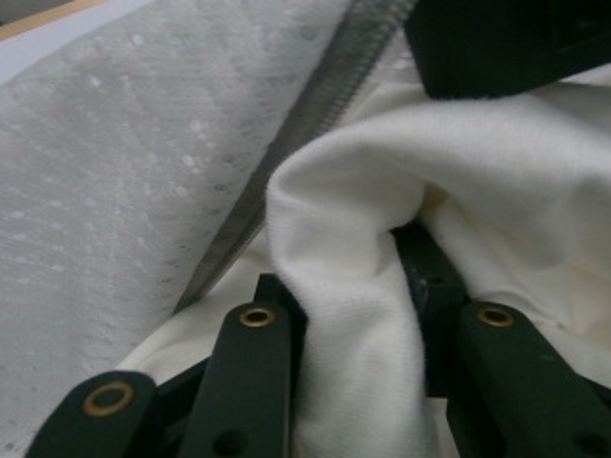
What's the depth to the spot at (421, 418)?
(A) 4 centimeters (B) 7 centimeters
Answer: B
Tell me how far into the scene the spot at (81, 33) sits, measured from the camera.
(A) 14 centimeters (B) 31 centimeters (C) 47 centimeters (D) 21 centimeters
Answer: B
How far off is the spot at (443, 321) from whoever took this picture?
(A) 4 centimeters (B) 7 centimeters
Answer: B
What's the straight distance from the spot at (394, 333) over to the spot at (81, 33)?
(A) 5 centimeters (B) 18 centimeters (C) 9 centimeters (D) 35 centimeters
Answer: D
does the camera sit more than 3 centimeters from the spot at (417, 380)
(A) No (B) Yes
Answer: B
